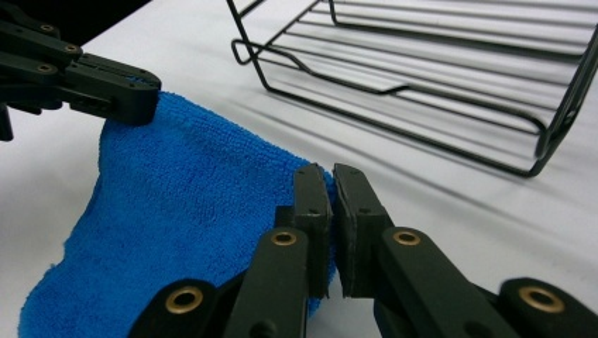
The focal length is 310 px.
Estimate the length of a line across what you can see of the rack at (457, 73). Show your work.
True span ≈ 20.2 cm
Edge pixels: (265, 88), (588, 88)
Apparent span = 588 - 265 = 323 px
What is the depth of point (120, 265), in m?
0.166
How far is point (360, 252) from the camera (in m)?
0.076
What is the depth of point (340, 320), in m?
0.141
